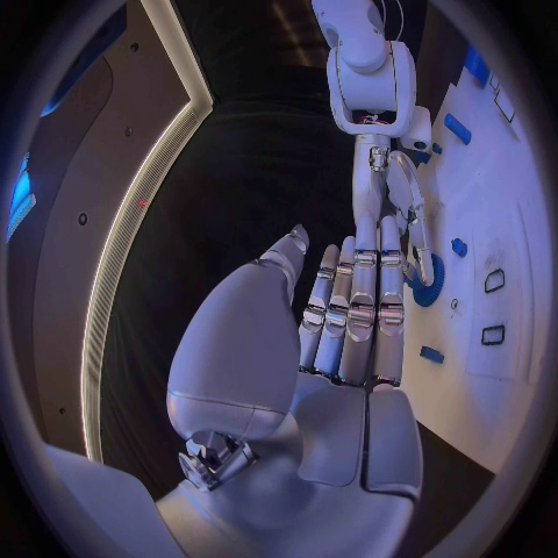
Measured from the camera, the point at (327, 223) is 24.9 inches away.
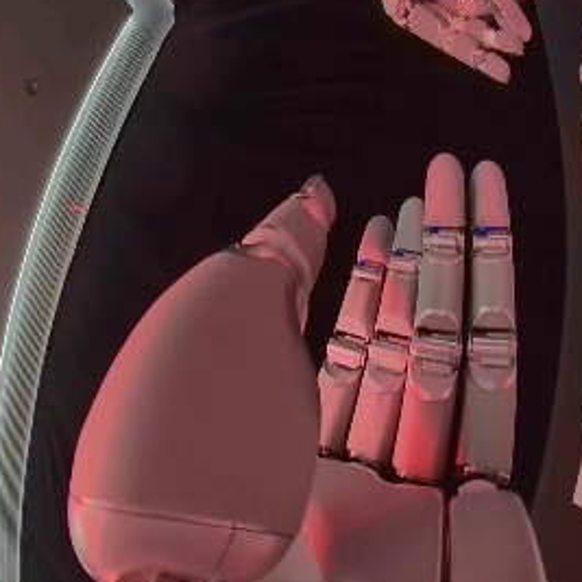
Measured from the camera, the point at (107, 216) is 40.7 inches away.
